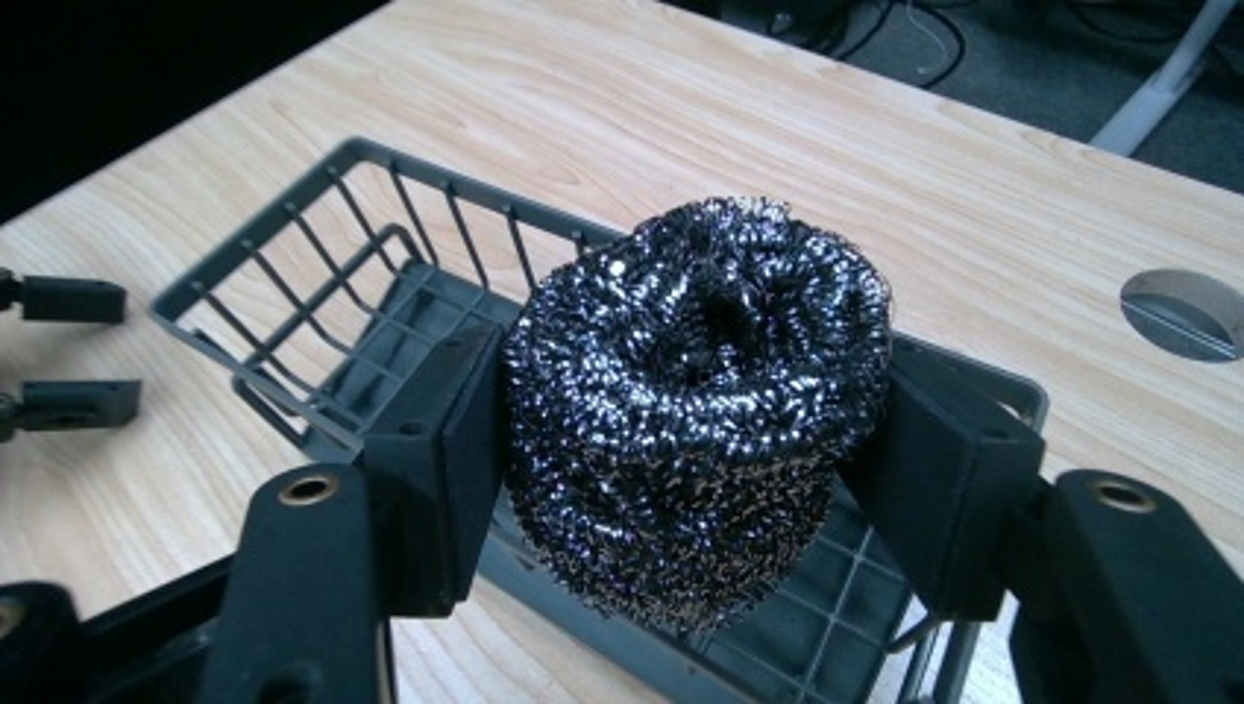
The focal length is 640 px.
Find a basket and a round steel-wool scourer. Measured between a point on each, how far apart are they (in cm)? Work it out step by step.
Basket: at (400, 271), depth ≈ 26.3 cm
Round steel-wool scourer: at (696, 353), depth ≈ 8.5 cm
Gap across the image ≈ 10.6 cm
Depth gap = 26.3 − 8.5 = 17.8 cm
Straight-line distance = √(gap across the image² + depth gap²) = √(10.6² + 17.8²) = 20.7 cm
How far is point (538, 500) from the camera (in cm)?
8.3
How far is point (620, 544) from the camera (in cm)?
7.9
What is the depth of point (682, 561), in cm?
7.9
